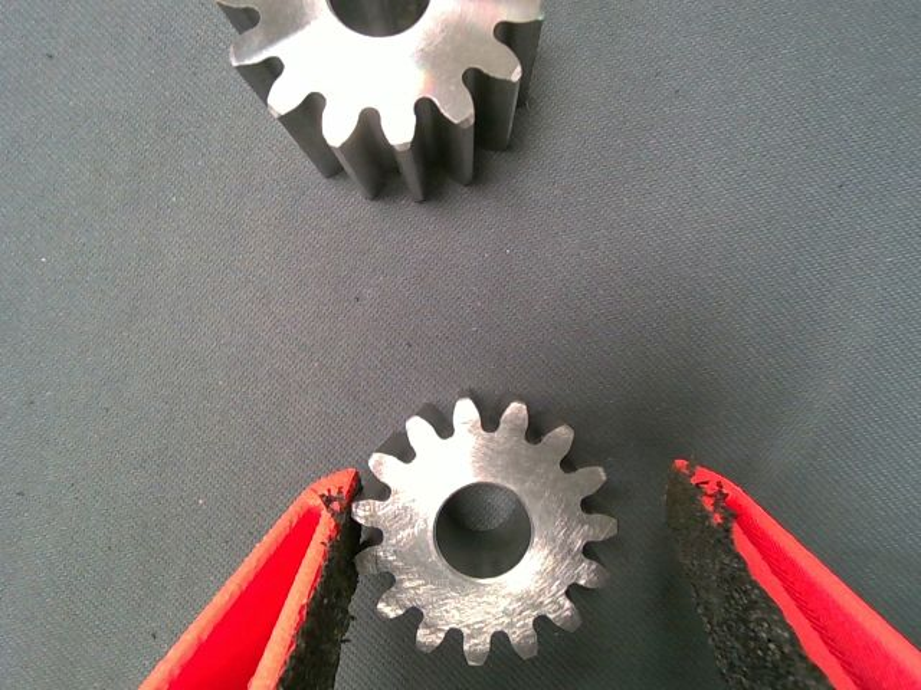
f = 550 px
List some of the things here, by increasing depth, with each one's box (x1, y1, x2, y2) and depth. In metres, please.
silver metal gear: [217, 0, 543, 200]; 0.076 m
silver metal gear: [353, 398, 616, 666]; 0.083 m

